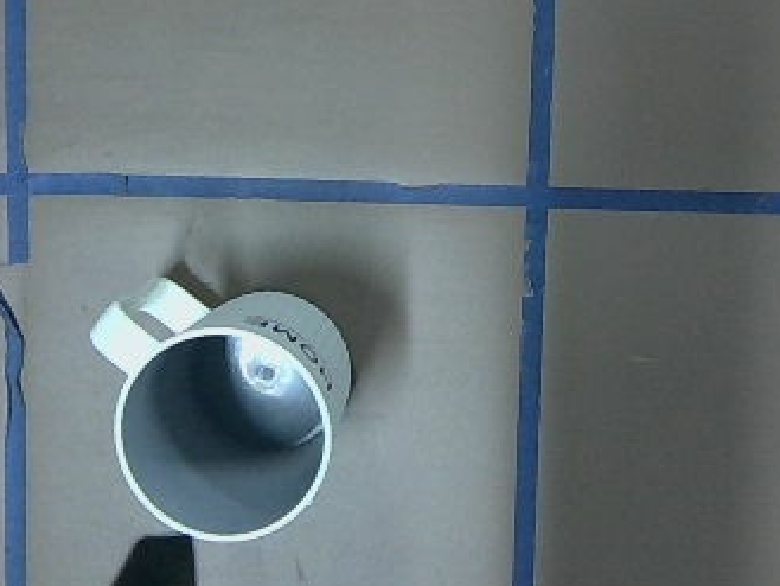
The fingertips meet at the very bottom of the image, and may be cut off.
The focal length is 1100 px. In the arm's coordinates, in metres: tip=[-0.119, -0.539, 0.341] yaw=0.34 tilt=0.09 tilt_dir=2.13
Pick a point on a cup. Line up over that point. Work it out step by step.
Cup: at (233, 395)
Where the gripper would land: (487, 275)
Offset right in the picture ≈ -0.120 m
Offset up in the picture ≈ -0.054 m
Picture right, in the arm's axes = (cos(yaw), sin(yaw)) = (cos(0.34), sin(0.34)) = (0.943, 0.333)
Picture up, in the arm's axes = (-sin(yaw), cos(yaw)) = (-0.333, 0.943)
Move = offset right × picture right + offset up × picture up = -0.120 × (0.943, 0.333) + (-0.054) × (-0.333, 0.943) = (-0.095, -0.091) m
Goal = tip + move = (-0.119, -0.539) + (-0.095, -0.091) = (-0.214, -0.630) m
Length of the move = √((-0.095)² + (-0.091)²) = 0.132 m
Lined up before the move (within 0.02 m)? 0.132 ≥ 0.02, so no
